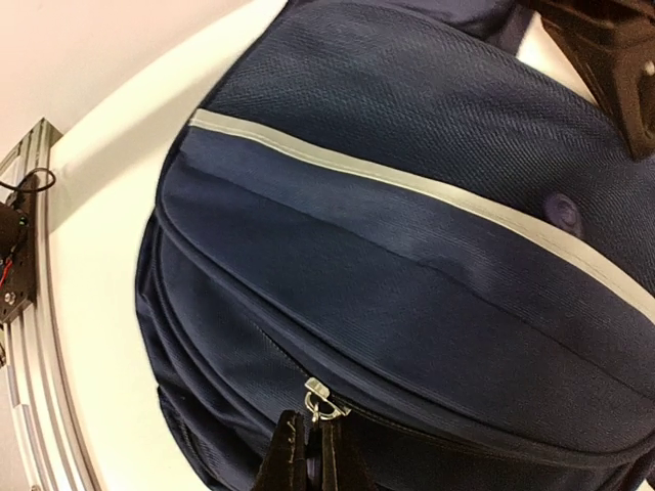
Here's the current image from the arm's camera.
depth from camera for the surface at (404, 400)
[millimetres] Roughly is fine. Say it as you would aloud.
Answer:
one hundred one millimetres
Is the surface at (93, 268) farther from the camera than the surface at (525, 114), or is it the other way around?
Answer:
the surface at (93, 268)
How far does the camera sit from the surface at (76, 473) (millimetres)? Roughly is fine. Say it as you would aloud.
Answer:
two hundred one millimetres
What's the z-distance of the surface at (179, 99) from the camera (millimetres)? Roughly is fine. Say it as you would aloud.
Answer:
three hundred fifty millimetres
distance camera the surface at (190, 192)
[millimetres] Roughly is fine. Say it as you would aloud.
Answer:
one hundred fifty-five millimetres
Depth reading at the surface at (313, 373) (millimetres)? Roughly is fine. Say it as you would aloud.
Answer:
one hundred fifteen millimetres
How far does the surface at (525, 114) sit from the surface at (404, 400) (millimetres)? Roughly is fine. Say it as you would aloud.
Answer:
one hundred twenty-five millimetres
